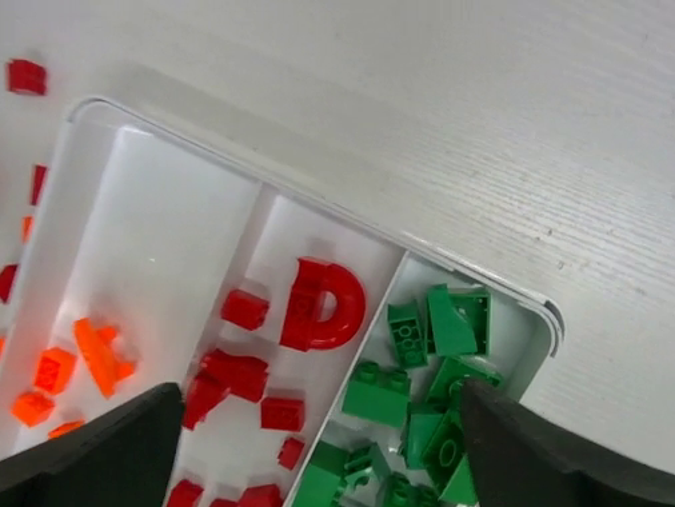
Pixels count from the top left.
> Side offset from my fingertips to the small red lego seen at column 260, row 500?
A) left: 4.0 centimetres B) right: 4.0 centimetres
A) left: 4.0 centimetres
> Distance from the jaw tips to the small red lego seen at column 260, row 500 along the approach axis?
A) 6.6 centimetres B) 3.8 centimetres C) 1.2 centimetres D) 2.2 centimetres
B) 3.8 centimetres
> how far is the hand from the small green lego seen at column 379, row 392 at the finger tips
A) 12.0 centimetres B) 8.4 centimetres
A) 12.0 centimetres
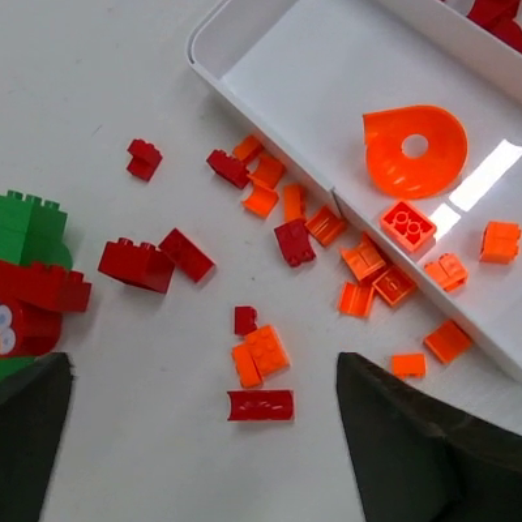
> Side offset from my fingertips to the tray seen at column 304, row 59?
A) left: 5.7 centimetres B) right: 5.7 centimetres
B) right: 5.7 centimetres
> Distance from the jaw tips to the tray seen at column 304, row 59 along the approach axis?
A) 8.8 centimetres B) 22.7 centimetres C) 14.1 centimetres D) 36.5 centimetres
B) 22.7 centimetres
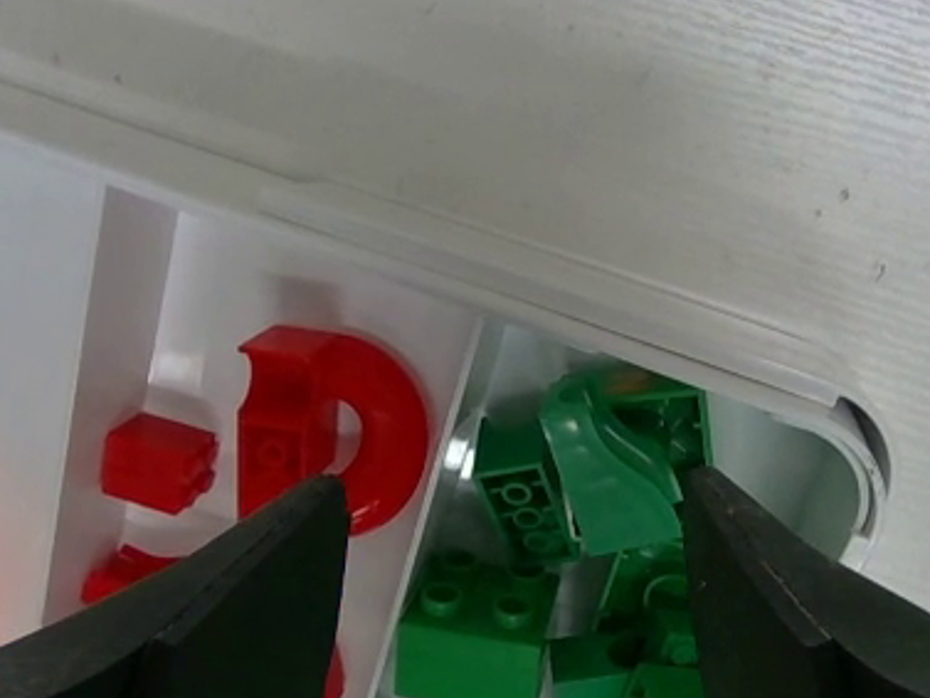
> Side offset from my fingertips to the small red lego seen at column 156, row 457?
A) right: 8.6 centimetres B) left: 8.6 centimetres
B) left: 8.6 centimetres
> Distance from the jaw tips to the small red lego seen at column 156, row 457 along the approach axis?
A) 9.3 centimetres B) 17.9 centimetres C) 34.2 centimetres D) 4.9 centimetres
D) 4.9 centimetres
